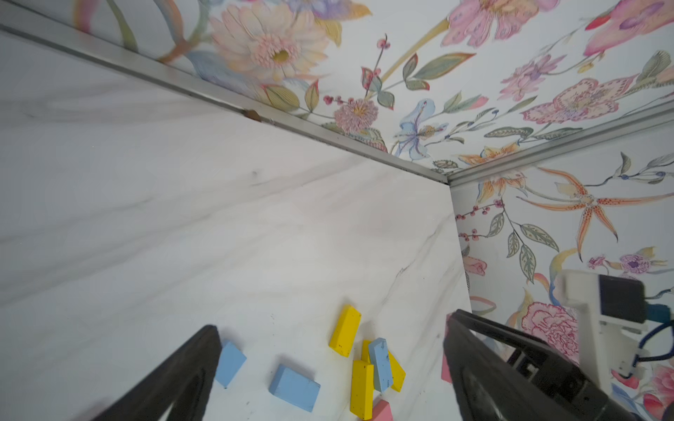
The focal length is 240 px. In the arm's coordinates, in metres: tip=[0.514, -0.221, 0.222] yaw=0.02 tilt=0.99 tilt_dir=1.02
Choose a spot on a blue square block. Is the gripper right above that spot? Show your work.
Blue square block: pixel (293, 388)
Spot straight below the gripper: (205, 307)
Error right in the image ~ 0.104 m
Error up in the image ~ -0.088 m
Image right, in the arm's axes = (cos(yaw), sin(yaw)) = (cos(0.02), sin(0.02)) = (1.000, 0.020)
Image up, in the arm's axes = (-sin(yaw), cos(yaw)) = (-0.020, 1.000)
Move = error right * image right + error up * image up = 0.104 * (1.000, 0.020) + (-0.088) * (-0.020, 1.000) = (0.106, -0.086) m
Target = tip + move = (0.514, -0.221) + (0.106, -0.086) = (0.620, -0.307) m
Distance to move = sqrt(0.106**2 + (-0.086)**2) = 0.136 m
Lined up (within 0.02 m)? 0.136 >= 0.02, so no
